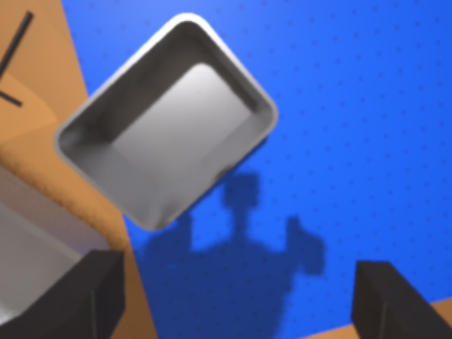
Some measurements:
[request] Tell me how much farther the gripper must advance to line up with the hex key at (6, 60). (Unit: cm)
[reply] Approximately 12.5 centimeters.
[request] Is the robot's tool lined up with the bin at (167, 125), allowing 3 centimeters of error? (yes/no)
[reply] No.
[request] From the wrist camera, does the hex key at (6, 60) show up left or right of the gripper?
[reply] Should be left.
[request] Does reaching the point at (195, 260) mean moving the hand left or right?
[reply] Left for the point at (195, 260).
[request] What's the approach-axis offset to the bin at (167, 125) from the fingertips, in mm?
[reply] The bin at (167, 125): 141 millimeters.
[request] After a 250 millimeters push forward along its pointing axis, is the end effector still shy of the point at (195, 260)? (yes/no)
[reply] No.
